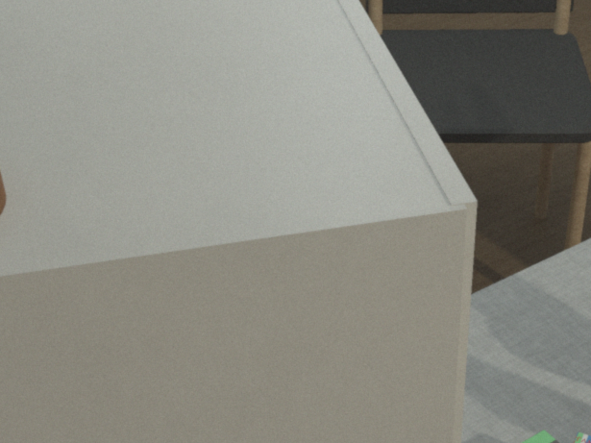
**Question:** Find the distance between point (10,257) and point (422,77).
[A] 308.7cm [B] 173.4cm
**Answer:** B

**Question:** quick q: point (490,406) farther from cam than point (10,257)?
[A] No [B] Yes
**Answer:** B

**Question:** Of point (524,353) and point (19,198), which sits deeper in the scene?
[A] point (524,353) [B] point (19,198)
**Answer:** A

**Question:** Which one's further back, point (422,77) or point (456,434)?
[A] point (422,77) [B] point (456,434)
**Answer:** A

